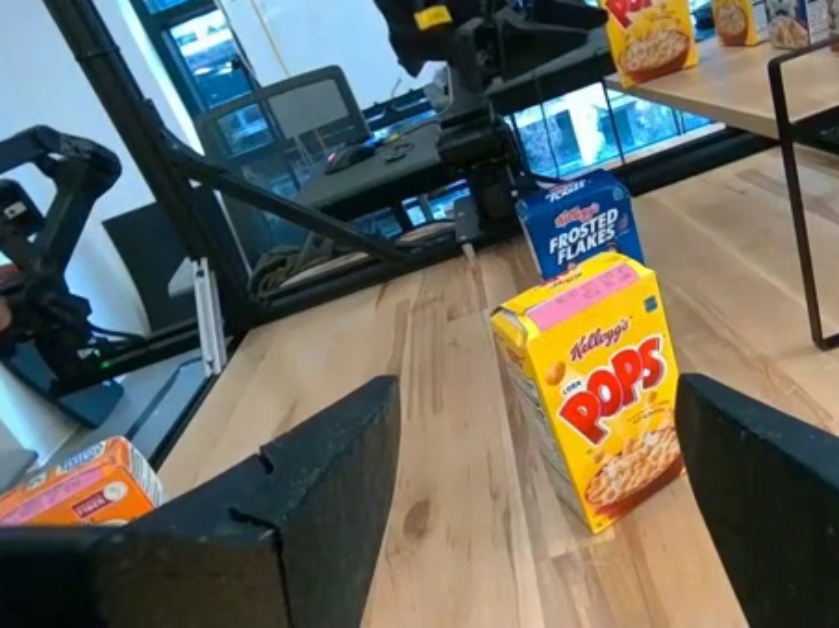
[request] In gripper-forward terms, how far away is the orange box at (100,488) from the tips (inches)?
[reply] 5.2
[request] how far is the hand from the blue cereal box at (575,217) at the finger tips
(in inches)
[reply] 12.6
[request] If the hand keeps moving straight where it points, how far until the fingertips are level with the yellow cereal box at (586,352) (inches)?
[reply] 6.0
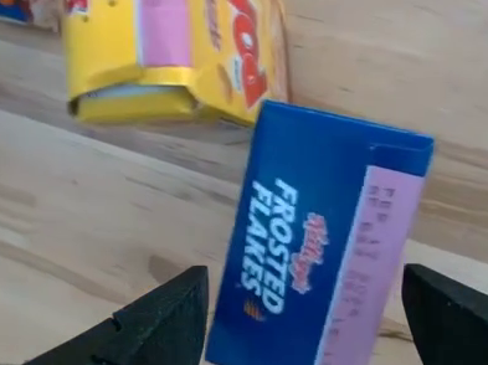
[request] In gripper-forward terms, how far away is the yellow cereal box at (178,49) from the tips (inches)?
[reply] 0.5
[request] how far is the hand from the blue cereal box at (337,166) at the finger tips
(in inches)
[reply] 1.3
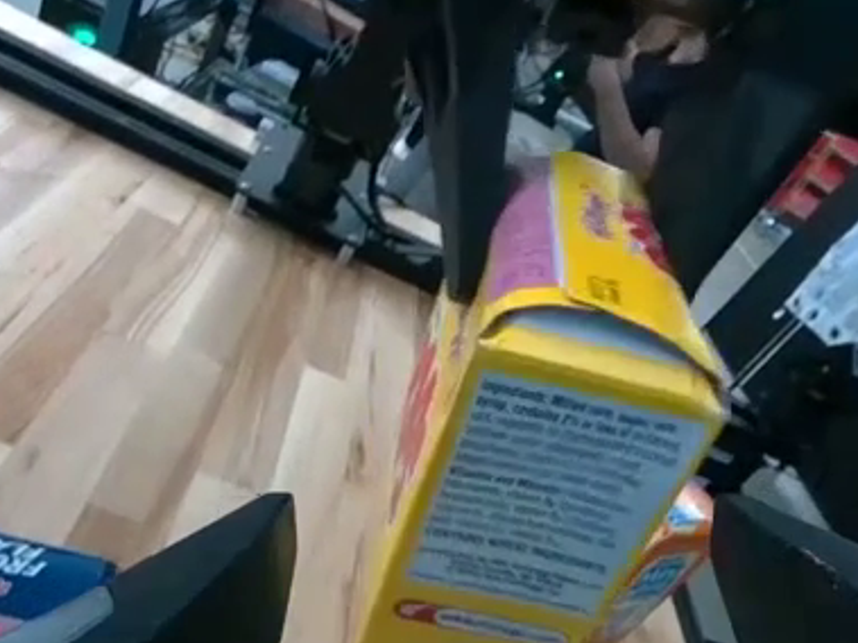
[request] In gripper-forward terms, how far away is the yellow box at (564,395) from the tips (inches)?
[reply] 0.2
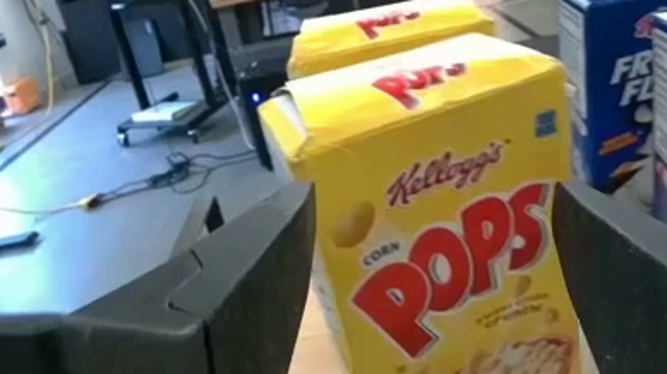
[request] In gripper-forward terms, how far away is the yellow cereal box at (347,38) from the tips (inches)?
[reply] 3.9
